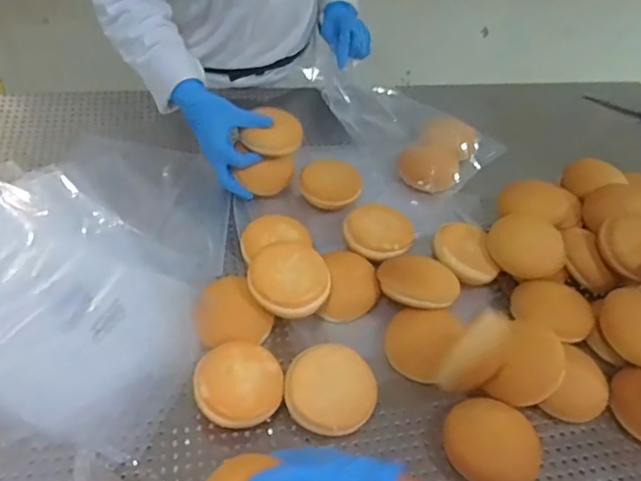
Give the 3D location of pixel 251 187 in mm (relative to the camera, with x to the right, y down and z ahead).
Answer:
(-108, -83, 874)

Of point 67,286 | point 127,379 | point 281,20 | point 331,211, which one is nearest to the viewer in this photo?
point 127,379

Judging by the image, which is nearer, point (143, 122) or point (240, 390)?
point (240, 390)

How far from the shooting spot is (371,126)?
1.036 m

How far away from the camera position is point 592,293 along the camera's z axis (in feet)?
2.725

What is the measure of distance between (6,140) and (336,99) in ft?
1.892

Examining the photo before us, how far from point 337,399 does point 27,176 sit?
576mm

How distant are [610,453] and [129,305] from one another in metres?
0.598

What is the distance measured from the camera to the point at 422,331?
2.671ft

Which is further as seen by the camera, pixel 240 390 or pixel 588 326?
pixel 588 326

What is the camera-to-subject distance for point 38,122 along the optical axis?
38.93 inches

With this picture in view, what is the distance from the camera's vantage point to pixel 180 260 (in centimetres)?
79.6

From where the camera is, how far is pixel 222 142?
2.762ft

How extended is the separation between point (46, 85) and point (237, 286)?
131.0 cm

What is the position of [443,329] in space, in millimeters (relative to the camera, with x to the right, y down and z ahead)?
(168, 122, 795)

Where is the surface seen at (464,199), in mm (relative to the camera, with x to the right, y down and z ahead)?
(232, -67, 929)

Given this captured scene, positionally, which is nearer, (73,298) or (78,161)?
(73,298)

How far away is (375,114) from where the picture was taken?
1.043m

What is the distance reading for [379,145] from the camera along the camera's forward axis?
1033 millimetres

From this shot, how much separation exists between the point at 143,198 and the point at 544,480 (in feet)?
2.153

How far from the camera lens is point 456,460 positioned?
0.633 m

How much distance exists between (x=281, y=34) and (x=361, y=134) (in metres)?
0.241

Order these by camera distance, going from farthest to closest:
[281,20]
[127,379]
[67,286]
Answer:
[281,20] → [67,286] → [127,379]
